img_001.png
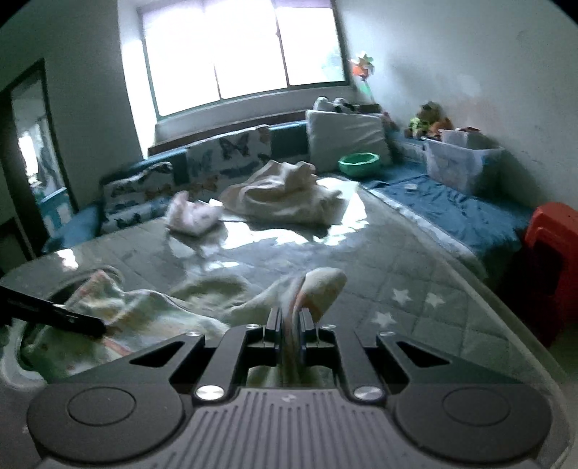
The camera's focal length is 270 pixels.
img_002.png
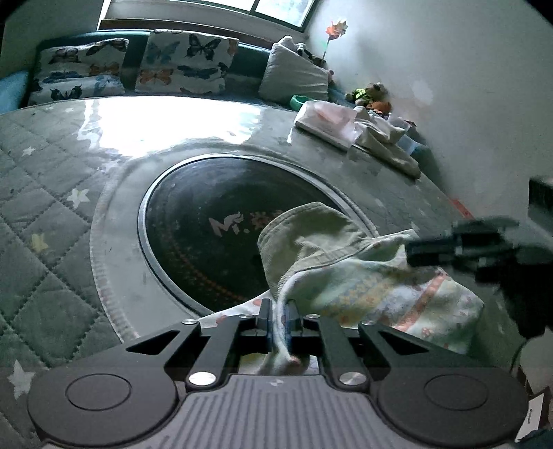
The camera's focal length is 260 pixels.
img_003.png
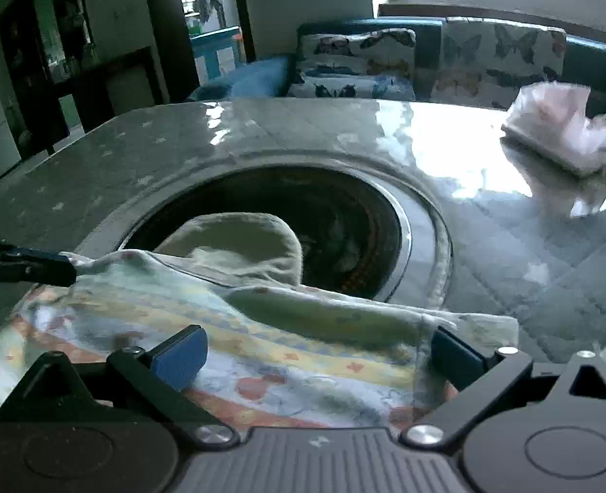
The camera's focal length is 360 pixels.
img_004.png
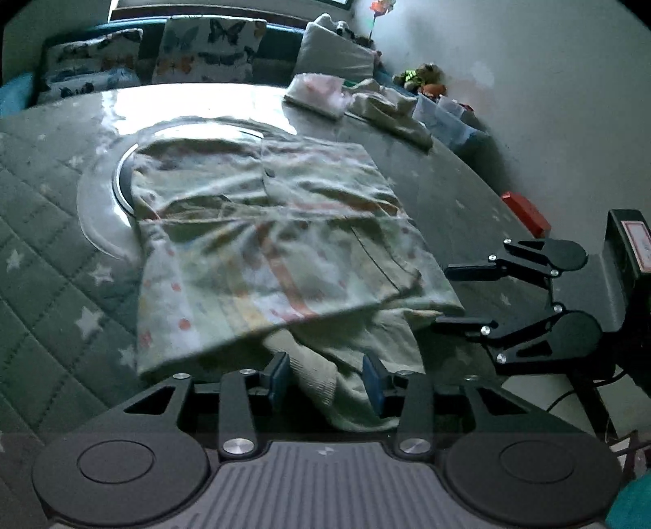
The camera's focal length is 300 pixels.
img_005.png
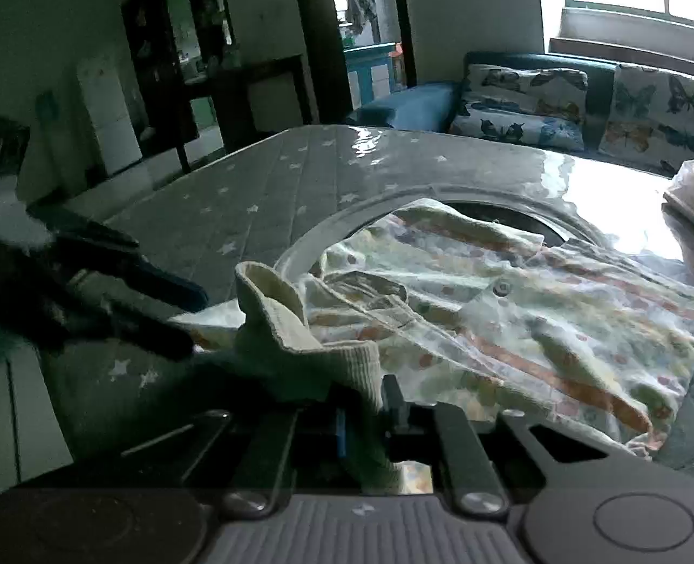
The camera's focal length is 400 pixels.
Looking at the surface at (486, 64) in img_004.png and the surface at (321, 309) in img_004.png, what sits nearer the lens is the surface at (321, 309) in img_004.png.
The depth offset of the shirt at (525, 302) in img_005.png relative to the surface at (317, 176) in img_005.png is -0.30m.
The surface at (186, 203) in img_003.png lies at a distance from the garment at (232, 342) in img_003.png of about 0.20m.
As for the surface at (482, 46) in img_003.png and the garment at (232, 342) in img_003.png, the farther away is the surface at (482, 46) in img_003.png.
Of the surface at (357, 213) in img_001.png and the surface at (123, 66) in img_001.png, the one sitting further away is the surface at (123, 66) in img_001.png.
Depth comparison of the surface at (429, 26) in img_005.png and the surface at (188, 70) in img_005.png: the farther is the surface at (188, 70) in img_005.png.
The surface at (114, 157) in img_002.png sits 0.23m from the camera.
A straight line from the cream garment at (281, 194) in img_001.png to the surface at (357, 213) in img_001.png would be 0.15m long.
